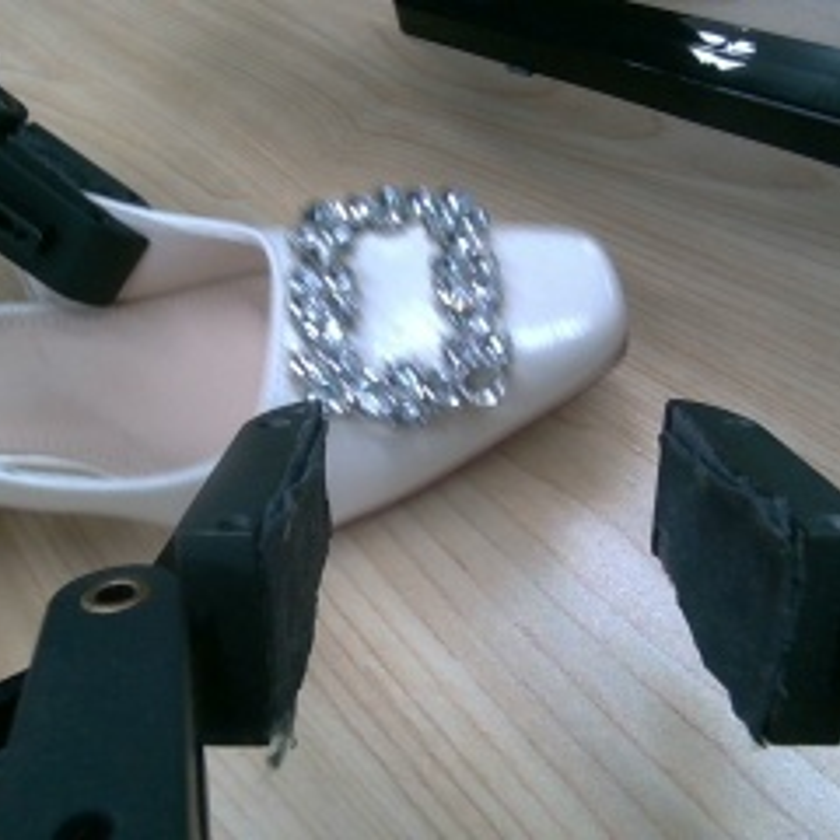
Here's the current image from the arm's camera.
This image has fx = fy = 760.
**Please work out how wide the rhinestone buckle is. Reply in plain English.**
4.2 cm or so.

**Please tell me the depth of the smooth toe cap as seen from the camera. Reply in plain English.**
Roughly 15.8 cm.

